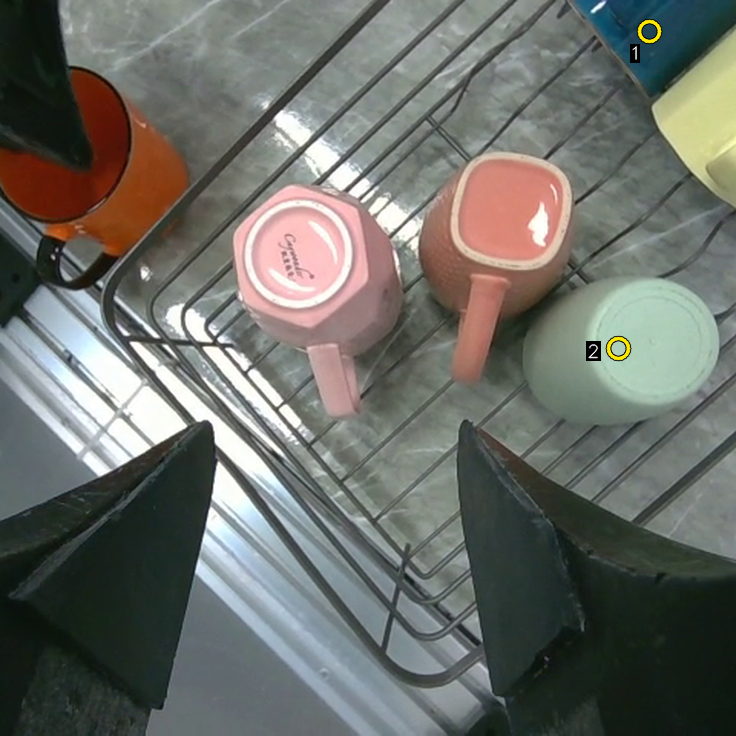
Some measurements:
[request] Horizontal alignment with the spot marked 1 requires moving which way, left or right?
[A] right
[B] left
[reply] [A] right
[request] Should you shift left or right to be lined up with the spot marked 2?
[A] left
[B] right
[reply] [B] right
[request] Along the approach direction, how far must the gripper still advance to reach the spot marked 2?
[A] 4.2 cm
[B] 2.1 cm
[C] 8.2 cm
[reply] [C] 8.2 cm
